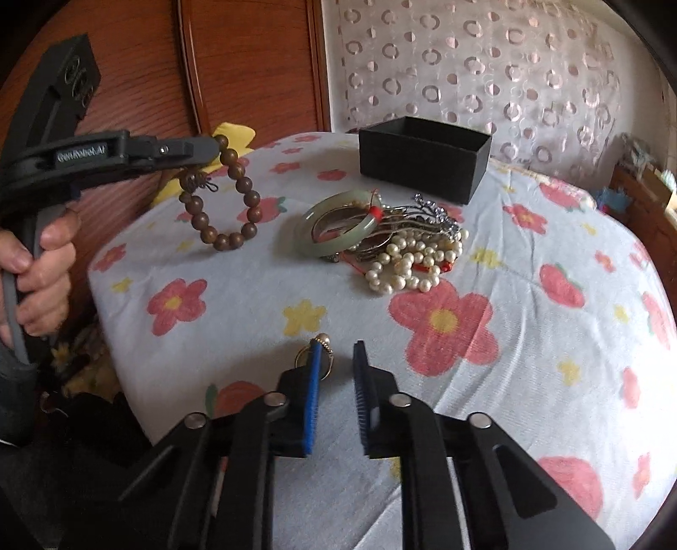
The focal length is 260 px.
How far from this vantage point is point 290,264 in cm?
18.2

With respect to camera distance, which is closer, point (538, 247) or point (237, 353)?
point (237, 353)

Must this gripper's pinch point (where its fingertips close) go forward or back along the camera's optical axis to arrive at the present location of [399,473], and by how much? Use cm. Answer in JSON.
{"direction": "back", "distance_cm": 4.2}

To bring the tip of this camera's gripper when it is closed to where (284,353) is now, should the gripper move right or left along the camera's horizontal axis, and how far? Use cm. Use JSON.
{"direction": "left", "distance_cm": 2.9}

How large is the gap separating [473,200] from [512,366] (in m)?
0.18

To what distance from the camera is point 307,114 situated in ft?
3.57

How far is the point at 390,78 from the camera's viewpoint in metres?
1.54

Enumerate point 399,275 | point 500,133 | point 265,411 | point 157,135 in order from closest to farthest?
point 265,411
point 399,275
point 157,135
point 500,133

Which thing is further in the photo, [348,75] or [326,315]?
[348,75]

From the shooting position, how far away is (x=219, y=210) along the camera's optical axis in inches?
9.89

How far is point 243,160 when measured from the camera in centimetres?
37.2

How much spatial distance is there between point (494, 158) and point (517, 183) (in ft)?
6.00

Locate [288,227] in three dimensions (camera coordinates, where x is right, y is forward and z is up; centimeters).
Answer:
(-4.2, 21.4, 4.9)

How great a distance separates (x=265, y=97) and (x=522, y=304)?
1.13 m

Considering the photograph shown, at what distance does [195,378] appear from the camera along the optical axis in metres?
0.12

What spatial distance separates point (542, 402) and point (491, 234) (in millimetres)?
146

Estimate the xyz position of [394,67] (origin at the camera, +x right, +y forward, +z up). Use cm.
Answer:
(43.9, 145.8, 168.7)

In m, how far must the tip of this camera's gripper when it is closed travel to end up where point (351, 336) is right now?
0.01

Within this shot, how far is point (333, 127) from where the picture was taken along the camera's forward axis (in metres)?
2.09

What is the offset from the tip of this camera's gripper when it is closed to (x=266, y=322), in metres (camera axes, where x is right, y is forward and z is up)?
(-0.043, 0.019, 0.015)

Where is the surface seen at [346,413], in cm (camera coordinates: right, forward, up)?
(0.4, 10.9, -5.8)

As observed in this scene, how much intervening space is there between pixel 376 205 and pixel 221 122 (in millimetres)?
885

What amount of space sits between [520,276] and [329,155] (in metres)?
0.30

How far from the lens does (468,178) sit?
203 mm

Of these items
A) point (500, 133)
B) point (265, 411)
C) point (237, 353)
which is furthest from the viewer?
point (500, 133)

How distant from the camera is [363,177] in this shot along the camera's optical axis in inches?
10.90

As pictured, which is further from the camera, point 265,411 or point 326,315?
point 326,315
